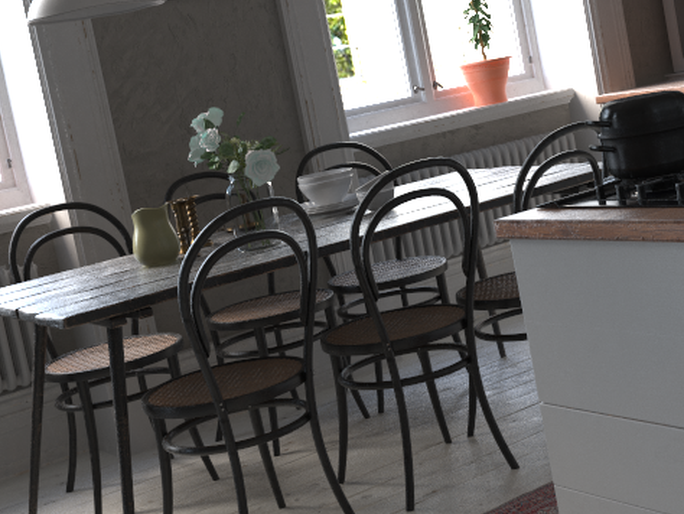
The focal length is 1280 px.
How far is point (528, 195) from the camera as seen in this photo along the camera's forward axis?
3553mm

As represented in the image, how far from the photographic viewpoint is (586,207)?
2.29m

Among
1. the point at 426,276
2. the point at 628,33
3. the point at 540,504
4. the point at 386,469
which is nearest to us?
the point at 540,504

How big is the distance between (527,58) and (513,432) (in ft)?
8.52

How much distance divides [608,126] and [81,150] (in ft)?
8.47

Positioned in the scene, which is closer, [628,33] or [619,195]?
[619,195]

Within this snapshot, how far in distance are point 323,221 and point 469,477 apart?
36.5 inches

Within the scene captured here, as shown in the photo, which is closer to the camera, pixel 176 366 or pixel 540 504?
pixel 540 504

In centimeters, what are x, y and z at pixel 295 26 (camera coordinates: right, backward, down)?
(-18, -489, -88)

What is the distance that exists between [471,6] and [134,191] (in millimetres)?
1963

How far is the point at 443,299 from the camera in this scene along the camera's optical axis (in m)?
4.52

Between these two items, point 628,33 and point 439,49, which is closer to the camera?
point 628,33

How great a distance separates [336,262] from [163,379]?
0.82m

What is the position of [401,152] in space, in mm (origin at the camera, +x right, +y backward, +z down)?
(256, -5445, -447)

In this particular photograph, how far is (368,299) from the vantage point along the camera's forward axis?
3.38m

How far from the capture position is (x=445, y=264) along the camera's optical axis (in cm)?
452

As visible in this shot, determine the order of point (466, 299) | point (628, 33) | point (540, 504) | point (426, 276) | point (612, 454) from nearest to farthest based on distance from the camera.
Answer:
point (612, 454)
point (540, 504)
point (466, 299)
point (426, 276)
point (628, 33)

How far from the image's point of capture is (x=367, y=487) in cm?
371

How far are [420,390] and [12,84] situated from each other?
1825mm

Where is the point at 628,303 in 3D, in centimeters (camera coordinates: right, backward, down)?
(48, -214, 8)

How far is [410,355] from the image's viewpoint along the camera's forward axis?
518cm

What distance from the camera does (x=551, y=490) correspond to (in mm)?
3355

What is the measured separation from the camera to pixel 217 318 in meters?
4.35
